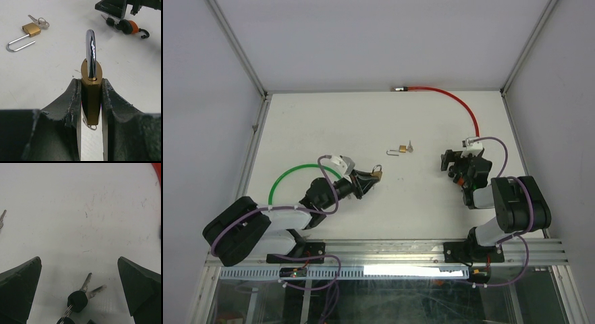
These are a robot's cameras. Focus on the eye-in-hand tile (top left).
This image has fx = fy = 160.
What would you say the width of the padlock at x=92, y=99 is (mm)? 15 mm.
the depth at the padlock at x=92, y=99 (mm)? 123 mm.
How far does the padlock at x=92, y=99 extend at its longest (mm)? 79 mm.
